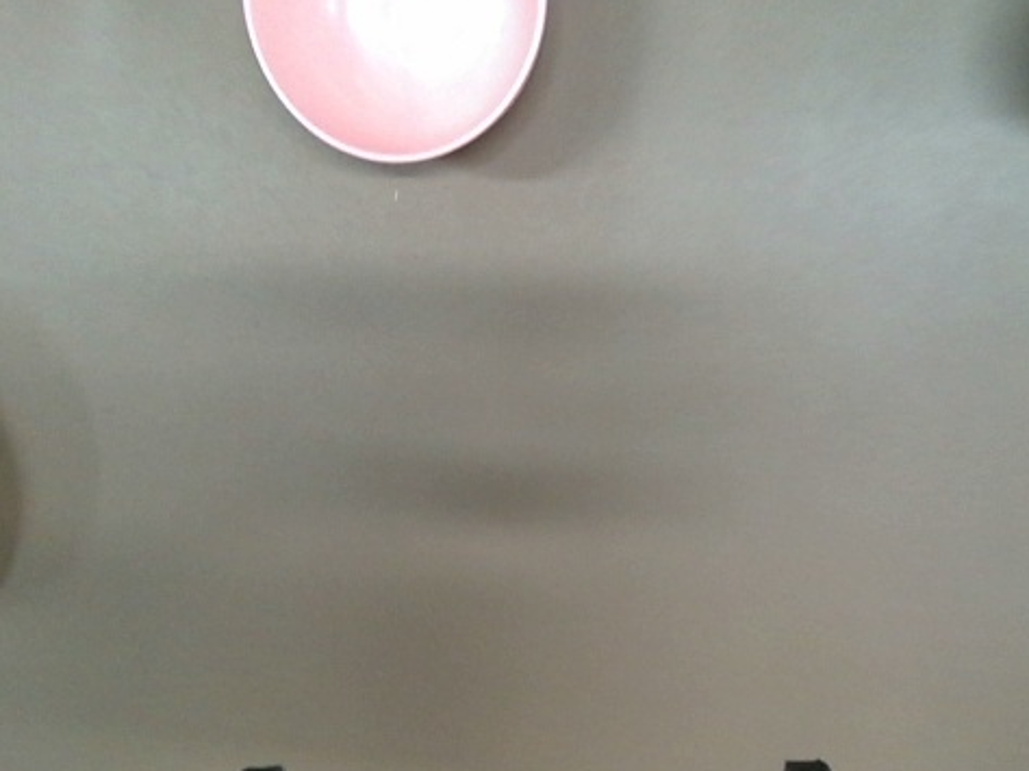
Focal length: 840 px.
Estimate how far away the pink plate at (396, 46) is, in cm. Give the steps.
Actual size ≈ 13.3 cm
Opposite edges: (257, 53), (535, 53)
Size in pixels = 535 - 257 = 278 px
Depth = focal length · actual size / size in pixels = 840 · 13.3 / 278 = 40.2 cm
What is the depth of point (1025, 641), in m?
0.448
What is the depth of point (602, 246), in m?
0.429
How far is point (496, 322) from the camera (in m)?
0.447
